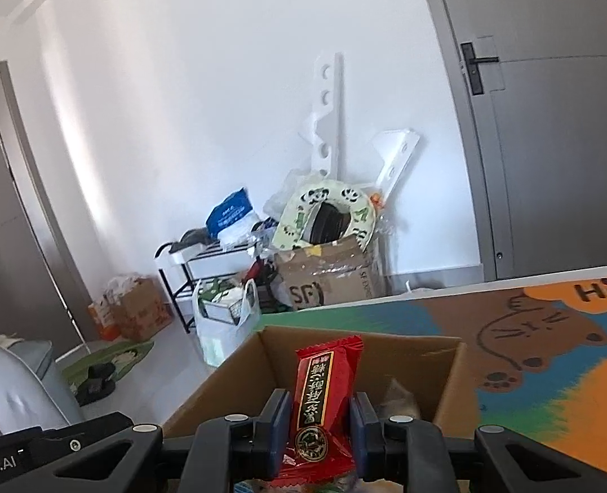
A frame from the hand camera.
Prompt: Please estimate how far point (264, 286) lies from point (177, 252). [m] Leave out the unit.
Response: 0.49

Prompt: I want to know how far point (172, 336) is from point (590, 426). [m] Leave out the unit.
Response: 2.30

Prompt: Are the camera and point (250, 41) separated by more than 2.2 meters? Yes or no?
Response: no

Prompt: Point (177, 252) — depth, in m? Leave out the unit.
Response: 2.08

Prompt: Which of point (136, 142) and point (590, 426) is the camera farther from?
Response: point (136, 142)

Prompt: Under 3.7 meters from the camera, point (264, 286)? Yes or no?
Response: yes

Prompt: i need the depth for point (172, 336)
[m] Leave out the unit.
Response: 2.29

